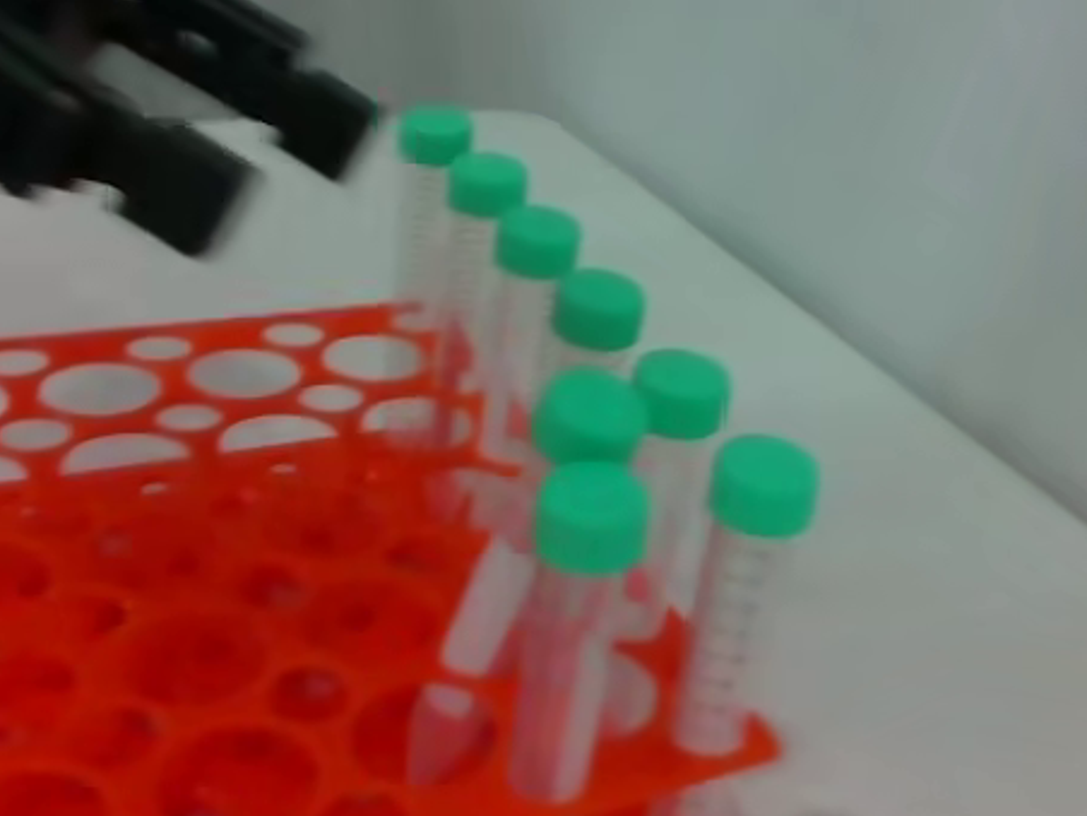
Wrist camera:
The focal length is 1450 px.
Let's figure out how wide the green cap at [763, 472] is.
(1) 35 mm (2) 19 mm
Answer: (2)
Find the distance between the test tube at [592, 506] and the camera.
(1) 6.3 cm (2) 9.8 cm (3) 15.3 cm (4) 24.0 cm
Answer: (4)
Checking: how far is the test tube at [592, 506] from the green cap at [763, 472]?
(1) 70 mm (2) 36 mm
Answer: (2)
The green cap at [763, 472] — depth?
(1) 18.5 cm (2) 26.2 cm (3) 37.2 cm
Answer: (2)
